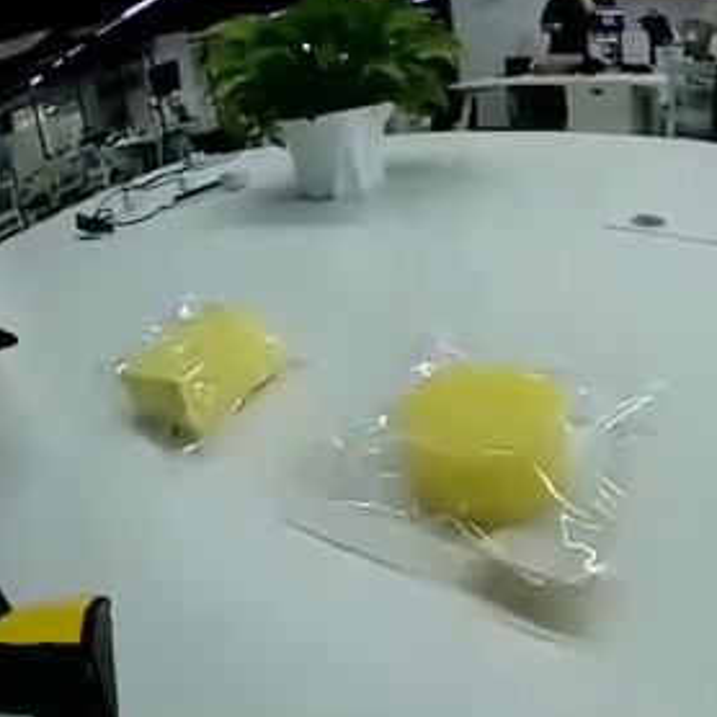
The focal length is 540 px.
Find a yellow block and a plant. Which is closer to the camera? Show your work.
Yellow block: pixel (486, 426), depth ~ 23.0 cm
Plant: pixel (346, 50), depth ~ 63.8 cm
Compare the depths: 23.0 < 63.8
Answer: yellow block
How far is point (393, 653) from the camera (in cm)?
18.5
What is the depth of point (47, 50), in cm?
415.5
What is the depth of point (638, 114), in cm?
294.0
